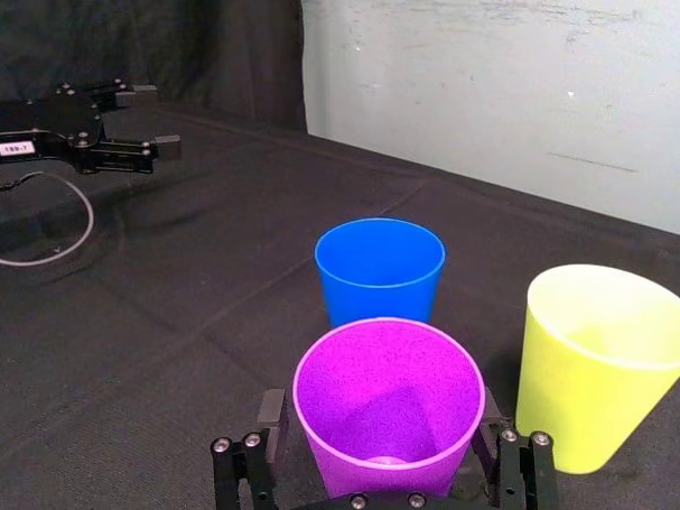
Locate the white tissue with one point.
I don't see a white tissue.
Guess how far the purple cup is from the lens. I need it in inches. Tell me briefly.
About 7.1 inches.
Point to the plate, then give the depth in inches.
I don't see a plate.
